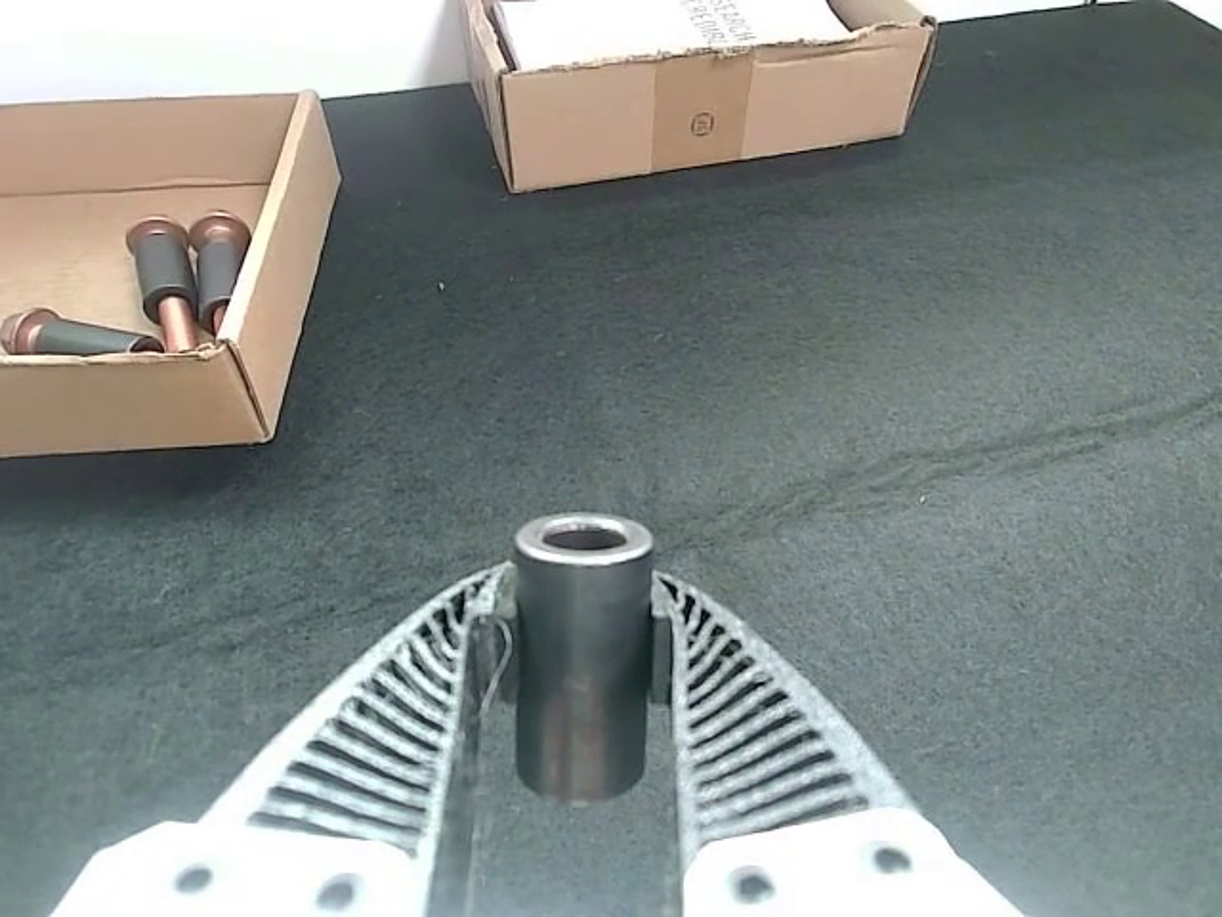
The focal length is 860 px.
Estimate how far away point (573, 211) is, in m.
0.36
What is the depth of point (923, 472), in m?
0.26
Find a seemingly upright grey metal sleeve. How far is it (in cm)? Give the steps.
Pixel: (583, 669)
Edges: (583, 514), (583, 801)
Apparent size = 801 − 514 = 287 px
Real size ≈ 4.0 cm
Depth = focal length × real size ÷ apparent size = 860 × 4.0 ÷ 287 = 12.0 cm
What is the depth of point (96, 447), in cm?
26.3
